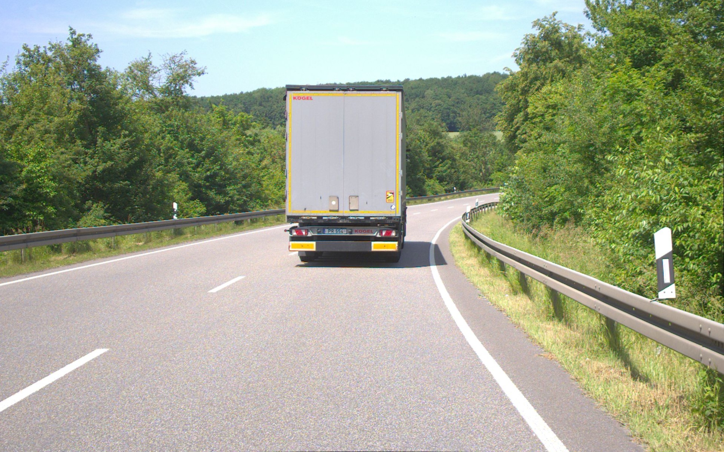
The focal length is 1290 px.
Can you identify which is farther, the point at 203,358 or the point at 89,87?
the point at 89,87

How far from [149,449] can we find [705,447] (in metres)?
3.37

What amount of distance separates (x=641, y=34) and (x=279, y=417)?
32.2m

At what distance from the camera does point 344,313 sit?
17078 mm

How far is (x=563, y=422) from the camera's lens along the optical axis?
8.99m

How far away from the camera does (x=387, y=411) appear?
9.35m

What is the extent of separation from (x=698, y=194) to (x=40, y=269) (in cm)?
1326

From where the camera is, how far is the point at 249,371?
11400 millimetres

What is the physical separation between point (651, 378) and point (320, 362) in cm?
302

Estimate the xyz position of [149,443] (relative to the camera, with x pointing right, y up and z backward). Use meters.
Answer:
(-1.31, -1.38, -8.06)

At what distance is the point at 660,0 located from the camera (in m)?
40.5

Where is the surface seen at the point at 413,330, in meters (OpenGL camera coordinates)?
(0.64, -1.27, -15.15)

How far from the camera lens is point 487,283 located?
22535mm

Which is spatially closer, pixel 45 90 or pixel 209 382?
pixel 209 382

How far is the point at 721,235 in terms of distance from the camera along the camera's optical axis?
17077mm

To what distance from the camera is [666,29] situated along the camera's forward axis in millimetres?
37820

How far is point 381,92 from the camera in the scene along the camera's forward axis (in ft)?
88.8

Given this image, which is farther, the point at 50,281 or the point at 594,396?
the point at 50,281

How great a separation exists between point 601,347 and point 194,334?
4.66m

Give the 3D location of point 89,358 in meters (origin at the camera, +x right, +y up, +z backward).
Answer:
(-2.57, -1.30, -12.26)

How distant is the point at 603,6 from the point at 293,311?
1077 inches

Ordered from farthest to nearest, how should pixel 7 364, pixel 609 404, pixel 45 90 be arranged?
pixel 45 90 > pixel 7 364 > pixel 609 404

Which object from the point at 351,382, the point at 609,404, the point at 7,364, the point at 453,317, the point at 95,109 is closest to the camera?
the point at 609,404
